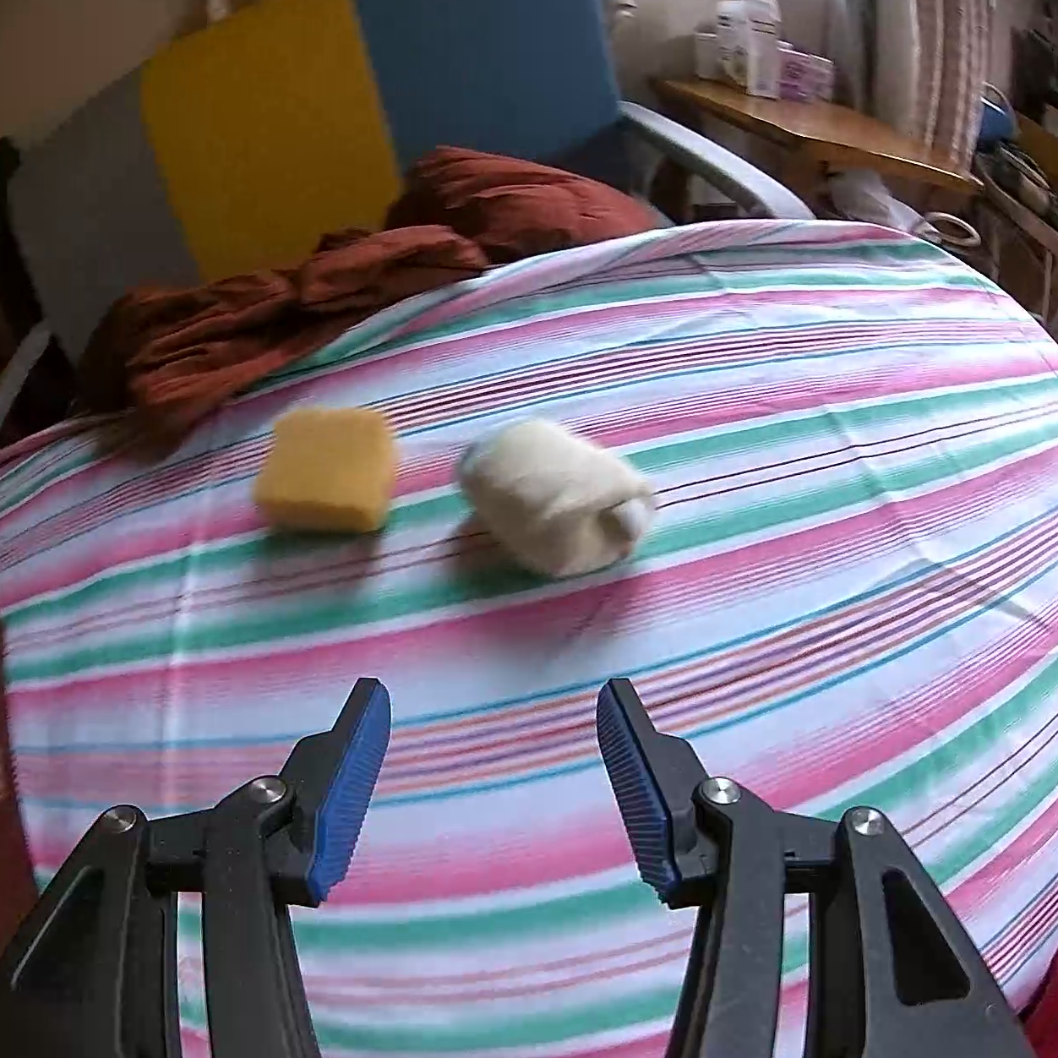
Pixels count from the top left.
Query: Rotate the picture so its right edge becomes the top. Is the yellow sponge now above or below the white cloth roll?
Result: below
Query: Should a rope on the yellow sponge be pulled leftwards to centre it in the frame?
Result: no
